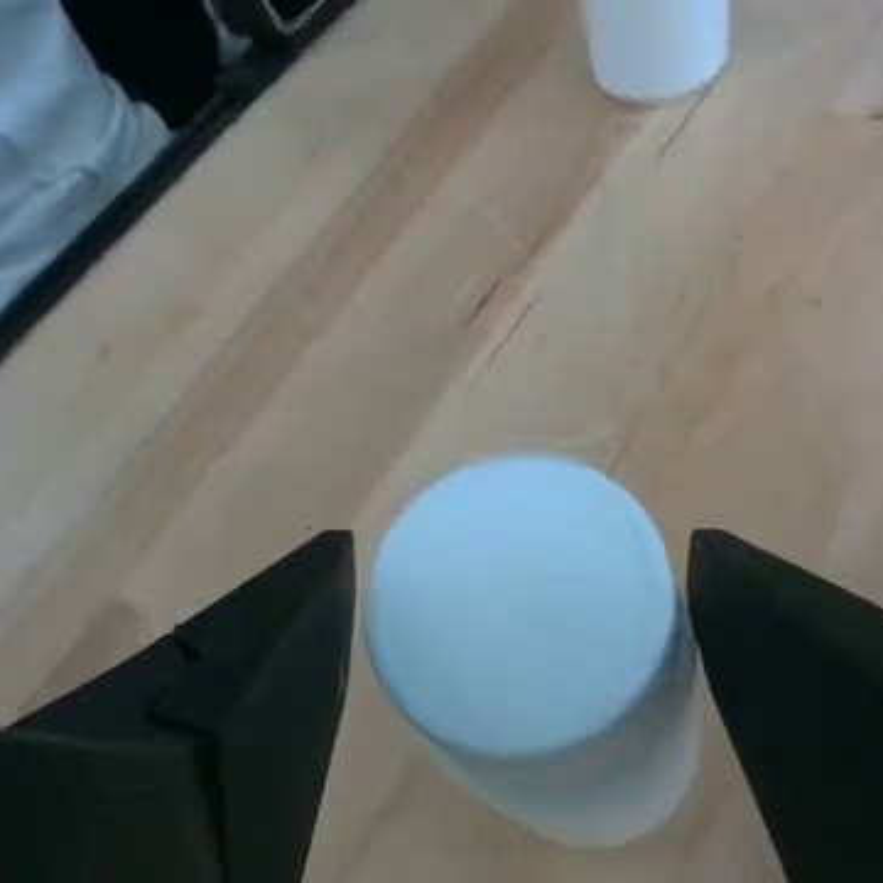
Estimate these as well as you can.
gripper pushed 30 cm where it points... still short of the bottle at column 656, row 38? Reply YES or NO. NO
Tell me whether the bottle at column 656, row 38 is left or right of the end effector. right
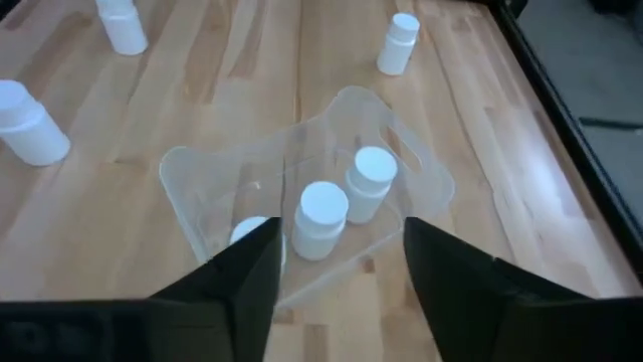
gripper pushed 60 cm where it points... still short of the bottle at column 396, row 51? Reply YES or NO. NO
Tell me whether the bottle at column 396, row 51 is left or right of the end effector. right
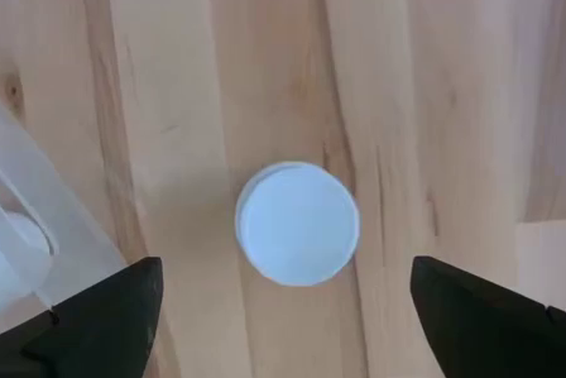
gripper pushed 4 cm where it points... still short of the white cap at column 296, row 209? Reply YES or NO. NO
